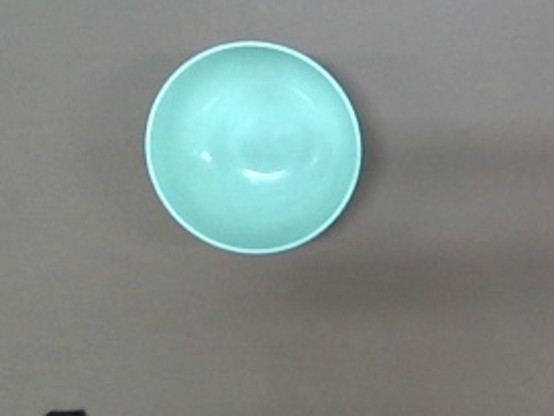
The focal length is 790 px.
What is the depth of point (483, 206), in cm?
55.5
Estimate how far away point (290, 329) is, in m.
0.572
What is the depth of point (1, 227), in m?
0.559
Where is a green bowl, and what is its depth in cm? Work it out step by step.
Location: (255, 133)
Opposite edges: (145, 147), (359, 147)
Apparent size = 359 - 145 = 214 px
Actual size ≈ 13.7 cm
Distance from the camera = focal length · actual size / apparent size = 790 · 13.7 / 214 = 50.6 cm
